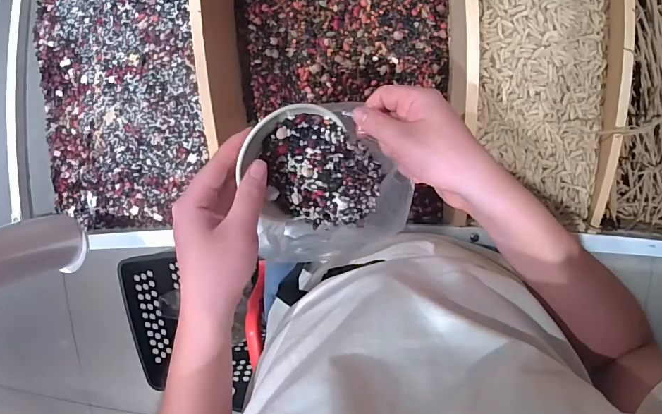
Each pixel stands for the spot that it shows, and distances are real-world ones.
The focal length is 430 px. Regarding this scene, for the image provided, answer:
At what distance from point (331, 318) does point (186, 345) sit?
0.12 meters

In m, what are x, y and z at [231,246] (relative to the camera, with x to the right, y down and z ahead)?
(-0.077, 0.030, 0.330)

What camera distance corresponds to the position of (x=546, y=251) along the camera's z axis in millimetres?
326

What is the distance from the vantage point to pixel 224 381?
1.160 feet

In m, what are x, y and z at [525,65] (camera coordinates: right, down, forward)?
(0.228, -0.178, 0.459)

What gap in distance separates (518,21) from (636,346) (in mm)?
363

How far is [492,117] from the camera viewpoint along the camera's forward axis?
1.696 feet

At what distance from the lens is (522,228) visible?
0.33m

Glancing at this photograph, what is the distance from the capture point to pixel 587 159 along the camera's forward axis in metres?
0.50

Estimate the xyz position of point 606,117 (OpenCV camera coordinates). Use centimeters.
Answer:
(35.4, -13.5, 47.1)

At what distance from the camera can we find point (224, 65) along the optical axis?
52.7cm

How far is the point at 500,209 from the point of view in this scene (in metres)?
0.33

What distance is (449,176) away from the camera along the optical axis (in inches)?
13.23

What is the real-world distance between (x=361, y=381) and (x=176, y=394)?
0.581 feet

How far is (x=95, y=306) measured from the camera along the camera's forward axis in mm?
1498

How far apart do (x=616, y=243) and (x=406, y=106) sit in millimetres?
388

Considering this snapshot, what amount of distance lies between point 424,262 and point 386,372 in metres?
0.11
